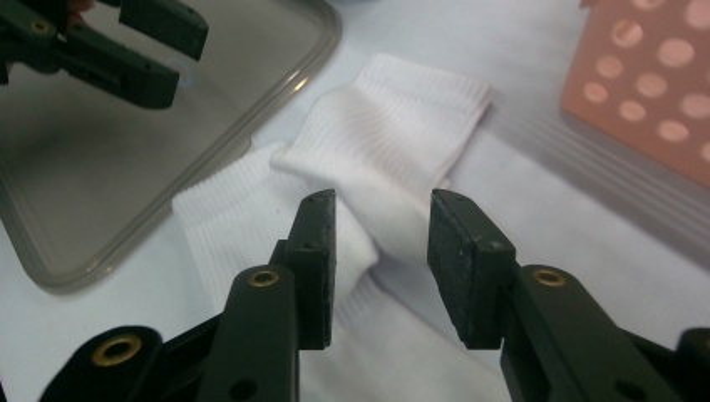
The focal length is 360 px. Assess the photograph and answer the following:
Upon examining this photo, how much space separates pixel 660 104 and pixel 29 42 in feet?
0.755

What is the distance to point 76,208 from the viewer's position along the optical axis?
0.700 feet

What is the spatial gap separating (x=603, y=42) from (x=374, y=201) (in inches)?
3.89

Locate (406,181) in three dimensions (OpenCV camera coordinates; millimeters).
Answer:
(23, -9, 161)

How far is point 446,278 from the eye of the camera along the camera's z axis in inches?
3.50

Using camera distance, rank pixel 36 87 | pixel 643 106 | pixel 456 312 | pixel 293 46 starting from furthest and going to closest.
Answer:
pixel 36 87, pixel 293 46, pixel 643 106, pixel 456 312

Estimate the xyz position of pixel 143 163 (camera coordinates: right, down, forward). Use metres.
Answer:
(-0.126, -0.023, 0.216)

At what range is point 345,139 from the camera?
0.164 metres

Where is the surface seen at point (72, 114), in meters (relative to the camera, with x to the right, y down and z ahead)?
(-0.192, -0.060, 0.247)

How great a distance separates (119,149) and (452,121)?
0.200 m

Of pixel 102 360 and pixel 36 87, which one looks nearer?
pixel 102 360

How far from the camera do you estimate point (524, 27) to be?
0.195m

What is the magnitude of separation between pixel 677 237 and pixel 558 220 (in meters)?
0.042

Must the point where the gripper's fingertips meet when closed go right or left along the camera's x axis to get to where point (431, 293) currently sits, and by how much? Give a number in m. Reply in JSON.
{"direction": "right", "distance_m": 0.024}

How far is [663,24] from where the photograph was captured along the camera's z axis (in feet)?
0.355

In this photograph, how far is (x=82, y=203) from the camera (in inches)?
8.42

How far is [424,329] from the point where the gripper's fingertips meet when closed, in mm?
60

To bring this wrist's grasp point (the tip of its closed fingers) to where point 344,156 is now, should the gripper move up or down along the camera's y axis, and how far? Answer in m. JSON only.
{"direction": "up", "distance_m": 0.027}

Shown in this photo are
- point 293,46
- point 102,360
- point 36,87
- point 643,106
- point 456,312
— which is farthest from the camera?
point 36,87

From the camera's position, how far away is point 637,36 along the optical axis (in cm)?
11.7

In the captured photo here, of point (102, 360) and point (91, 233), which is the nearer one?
point (102, 360)

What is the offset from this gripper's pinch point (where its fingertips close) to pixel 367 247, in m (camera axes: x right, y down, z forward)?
(-0.003, 0.010, 0.036)

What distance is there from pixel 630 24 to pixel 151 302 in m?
0.228

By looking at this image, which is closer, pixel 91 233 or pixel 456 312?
pixel 456 312

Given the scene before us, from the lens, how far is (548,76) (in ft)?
0.590

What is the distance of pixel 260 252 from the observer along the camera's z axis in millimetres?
179

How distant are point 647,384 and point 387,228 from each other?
10.2 centimetres
